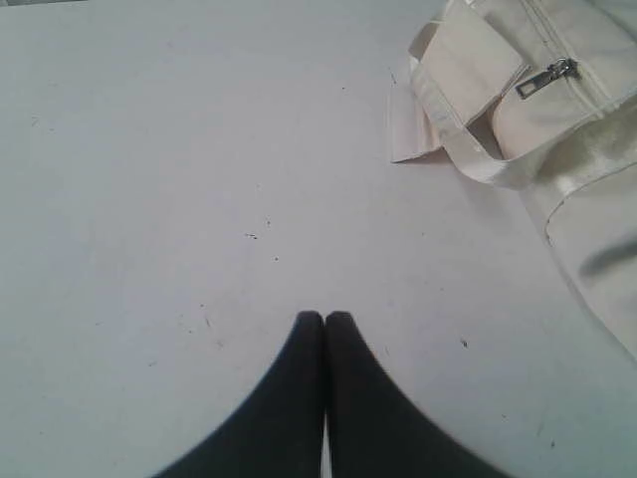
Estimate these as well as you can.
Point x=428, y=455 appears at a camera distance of 6.3 cm.
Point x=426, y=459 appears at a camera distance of 6.2 cm.
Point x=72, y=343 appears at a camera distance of 28.2 cm.
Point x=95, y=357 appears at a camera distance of 27.5 cm.
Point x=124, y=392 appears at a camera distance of 26.0 cm.
